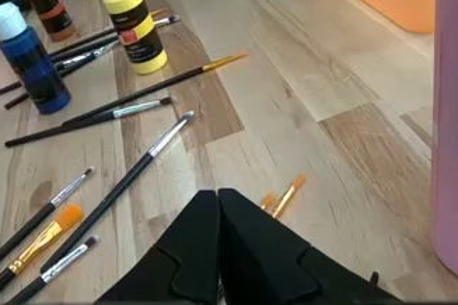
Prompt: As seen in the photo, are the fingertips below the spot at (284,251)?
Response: No.

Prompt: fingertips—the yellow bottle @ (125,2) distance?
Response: 29.1 cm away.

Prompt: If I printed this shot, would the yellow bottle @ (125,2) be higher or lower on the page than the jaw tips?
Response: In the shot, the yellow bottle @ (125,2) appears higher than the jaw tips.

